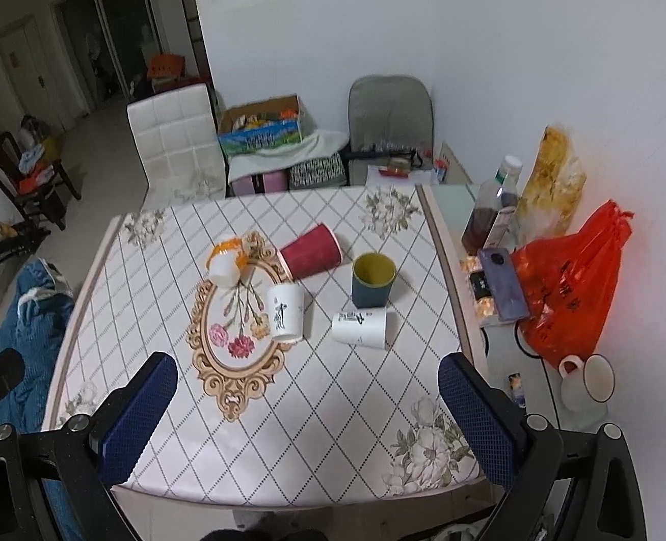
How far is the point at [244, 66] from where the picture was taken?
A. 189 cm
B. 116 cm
B
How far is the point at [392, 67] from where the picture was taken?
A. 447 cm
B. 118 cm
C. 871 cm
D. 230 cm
B
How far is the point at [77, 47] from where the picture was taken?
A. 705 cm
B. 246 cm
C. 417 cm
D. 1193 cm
B
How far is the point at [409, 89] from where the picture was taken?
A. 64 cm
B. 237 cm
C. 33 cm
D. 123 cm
D
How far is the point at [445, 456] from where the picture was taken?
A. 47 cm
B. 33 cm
A
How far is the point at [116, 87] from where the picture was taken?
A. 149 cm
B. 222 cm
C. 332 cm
C
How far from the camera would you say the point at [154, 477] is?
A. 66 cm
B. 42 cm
B
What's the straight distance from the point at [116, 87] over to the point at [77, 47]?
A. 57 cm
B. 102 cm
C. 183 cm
B
